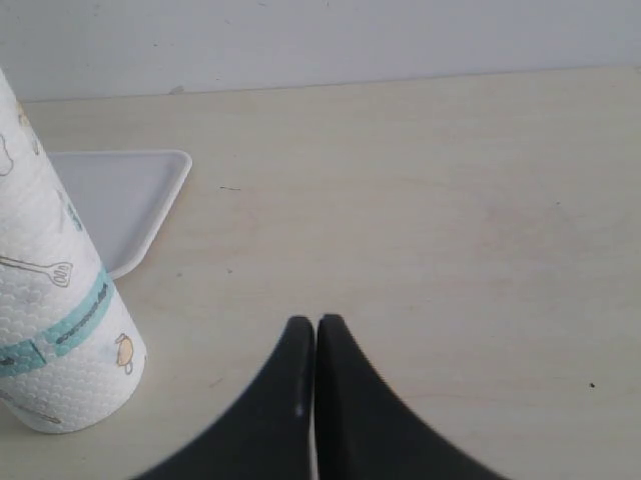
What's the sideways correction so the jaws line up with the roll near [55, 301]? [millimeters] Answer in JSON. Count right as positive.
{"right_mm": -125}
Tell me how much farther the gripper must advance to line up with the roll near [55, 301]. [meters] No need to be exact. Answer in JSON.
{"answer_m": 0.11}
